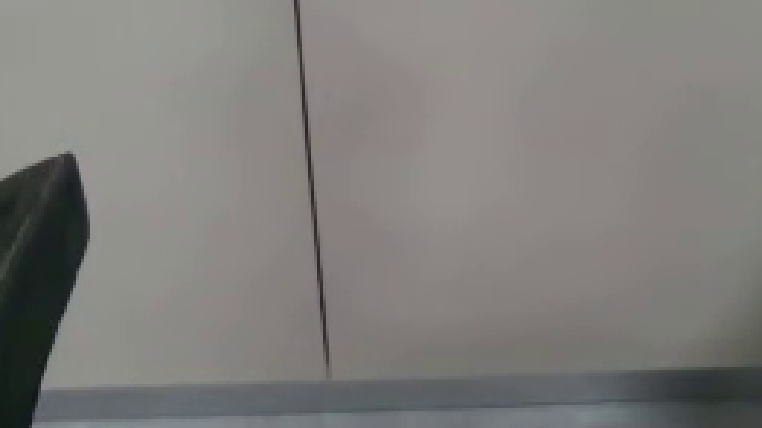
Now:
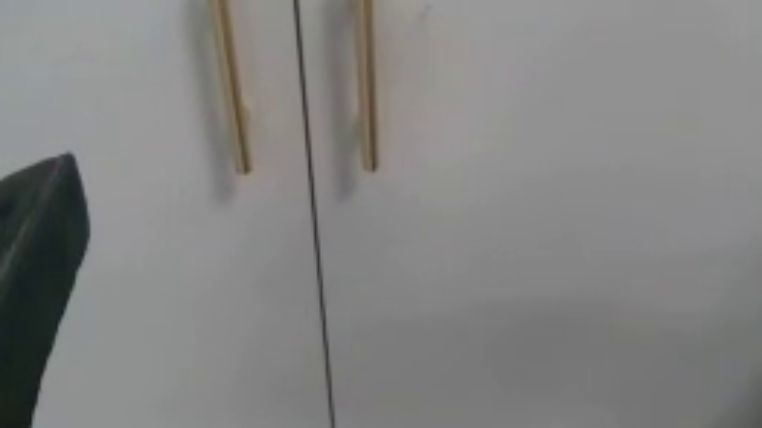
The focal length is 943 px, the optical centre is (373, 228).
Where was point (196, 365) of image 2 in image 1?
[152, 168]
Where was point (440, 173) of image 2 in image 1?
out of view
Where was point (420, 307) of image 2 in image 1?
[422, 85]
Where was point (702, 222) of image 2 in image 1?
out of view
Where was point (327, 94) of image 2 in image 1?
out of view
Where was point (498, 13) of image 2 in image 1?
out of view
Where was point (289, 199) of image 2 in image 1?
out of view
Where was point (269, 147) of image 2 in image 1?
out of view
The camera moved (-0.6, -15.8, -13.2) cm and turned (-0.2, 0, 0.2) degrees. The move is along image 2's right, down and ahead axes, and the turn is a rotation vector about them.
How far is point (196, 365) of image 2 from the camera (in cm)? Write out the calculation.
Match in image 1: (152, 168)
Lens distortion: small
Without the rotation = (152, 168) rotated by (0.2, 0, -0.2) degrees = (152, 165)
Disparity in y = 165 − 365 = -200 px
Pixels from centre = 165 − 228 = -63 px
Depth = (focal length × move down − pixels from centre × move ahead) ÷ disparity = (943 × (-15.8) − (-63) × (-13.2)) ÷ (-200) = (-14899.4 − 831.6) ÷ (-200) = -15731 ÷ (-200) = 78.7 cm
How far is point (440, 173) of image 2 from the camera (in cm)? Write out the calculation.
Match in image 1: out of view, so can't triangulate
Depth ≈ 65.0 cm
